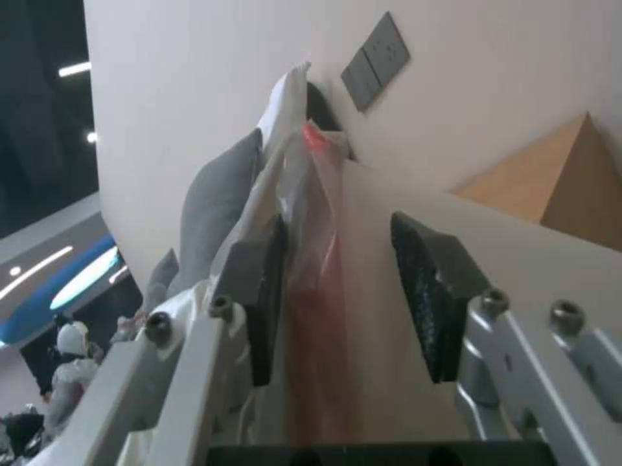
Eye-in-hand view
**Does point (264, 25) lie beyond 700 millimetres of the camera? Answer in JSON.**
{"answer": true}

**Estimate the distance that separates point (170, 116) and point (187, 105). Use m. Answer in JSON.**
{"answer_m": 0.203}

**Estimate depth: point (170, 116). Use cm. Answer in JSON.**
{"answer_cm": 148.8}

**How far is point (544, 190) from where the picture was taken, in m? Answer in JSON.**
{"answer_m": 0.403}

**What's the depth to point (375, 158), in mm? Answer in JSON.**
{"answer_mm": 832}

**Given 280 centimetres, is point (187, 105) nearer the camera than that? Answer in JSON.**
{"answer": true}

